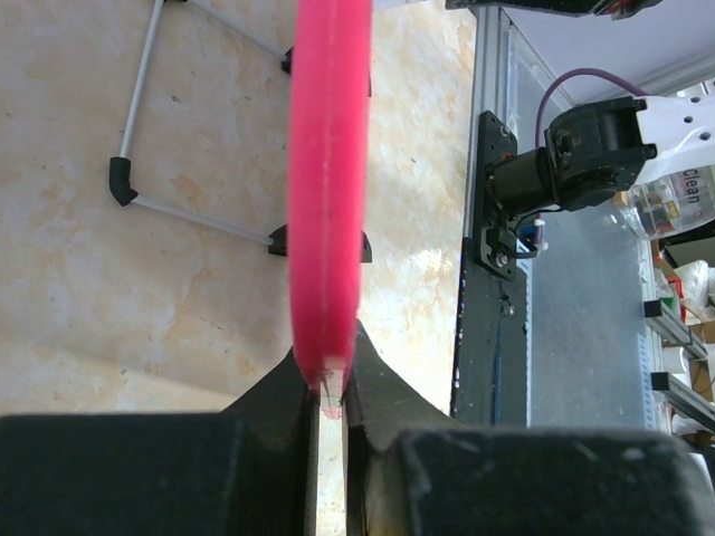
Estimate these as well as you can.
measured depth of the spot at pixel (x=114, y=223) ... 24.9 cm.
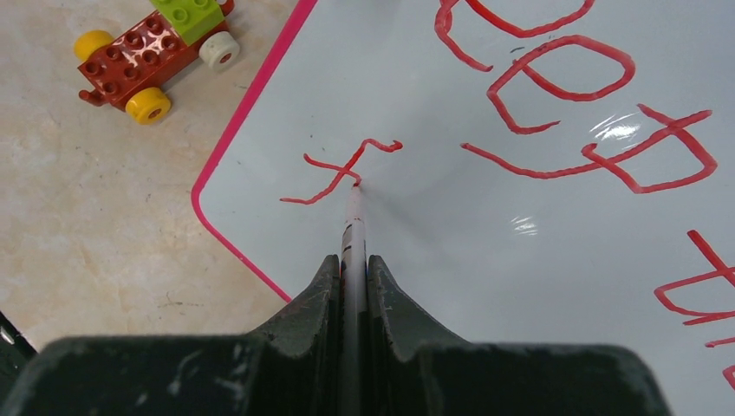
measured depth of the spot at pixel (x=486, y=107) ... 14.0 cm.
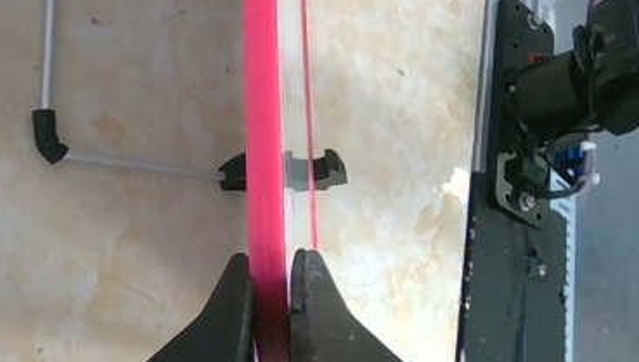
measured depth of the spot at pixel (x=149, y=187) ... 37.9 cm.
